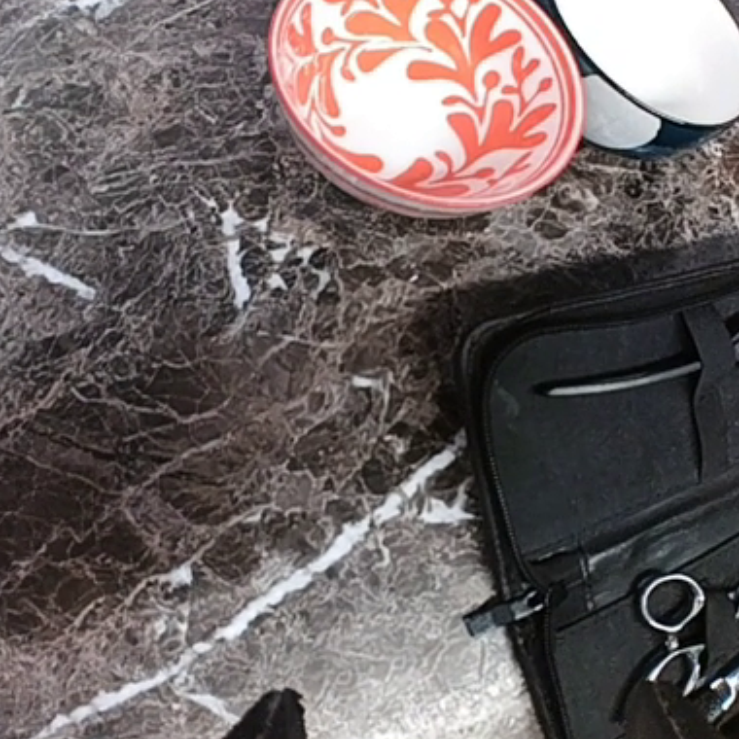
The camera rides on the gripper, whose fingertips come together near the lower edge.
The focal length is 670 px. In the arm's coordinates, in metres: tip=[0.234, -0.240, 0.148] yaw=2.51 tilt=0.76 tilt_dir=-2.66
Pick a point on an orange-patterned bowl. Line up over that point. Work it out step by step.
Orange-patterned bowl: at (428, 90)
Going straight down, the gripper lands at: (315, 616)
Offset right in the image ≈ 0.034 m
Offset up in the image ≈ 0.202 m
Image right, in the arm's axes = (cos(yaw), sin(yaw)) = (cos(2.51), sin(2.51)) = (-0.807, 0.590)
Image up, in the arm's axes = (-sin(yaw), cos(yaw)) = (-0.590, -0.807)
Move = offset right · image right + offset up · image up = 0.034 · (-0.807, 0.590) + 0.202 · (-0.590, -0.807) = (-0.147, -0.143) m
Target = tip + move = (0.234, -0.240) + (-0.147, -0.143) = (0.087, -0.383) m
Distance to move = √((-0.147)² + (-0.143)²) = 0.205 m
Lined up before moving (within 0.02 m)? 0.205 ≥ 0.02, so no
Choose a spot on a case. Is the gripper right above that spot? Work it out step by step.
Case: at (710, 469)
Going straight down, the gripper lands at: (315, 616)
Offset right in the image ≈ 0.165 m
Offset up in the image ≈ 0.052 m
Image right, in the arm's axes = (cos(yaw), sin(yaw)) = (cos(2.51), sin(2.51)) = (-0.807, 0.590)
Image up, in the arm's axes = (-sin(yaw), cos(yaw)) = (-0.590, -0.807)
Move = offset right · image right + offset up · image up = 0.165 · (-0.807, 0.590) + 0.052 · (-0.590, -0.807) = (-0.164, 0.055) m
Target = tip + move = (0.234, -0.240) + (-0.164, 0.055) = (0.070, -0.185) m
Distance to move = √((-0.164)² + 0.055²) = 0.173 m
Lined up (within 0.02 m)? 0.173 ≥ 0.02, so no
